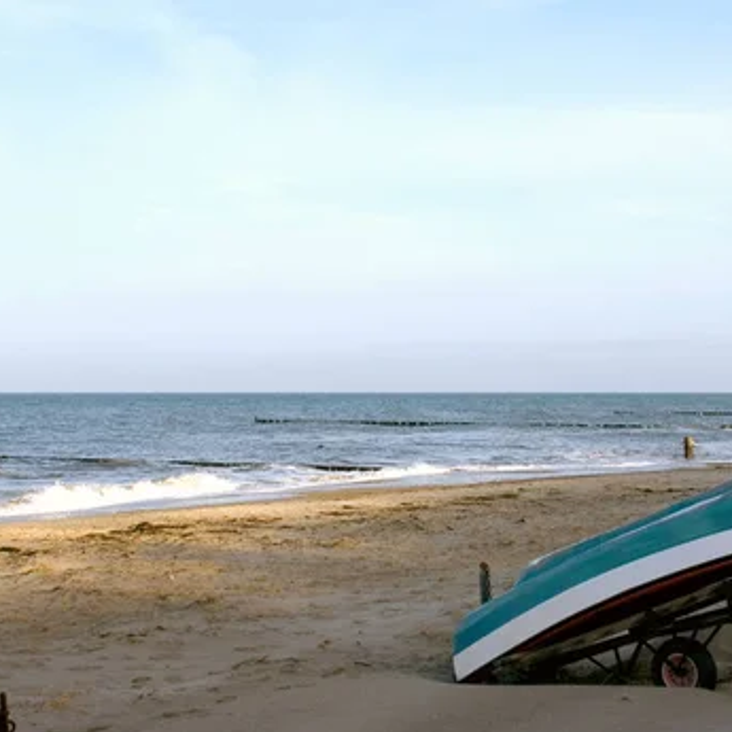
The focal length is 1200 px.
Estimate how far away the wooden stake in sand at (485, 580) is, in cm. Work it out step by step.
Opposite edges: (484, 561), (485, 603)
Real size ≈ 28.9 cm
Apparent size = √((485 − 484)² + (603 − 561)²) = 42 px
Depth = focal length × real size ÷ apparent size = 1200 × 28.9 ÷ 42 = 825.7 cm
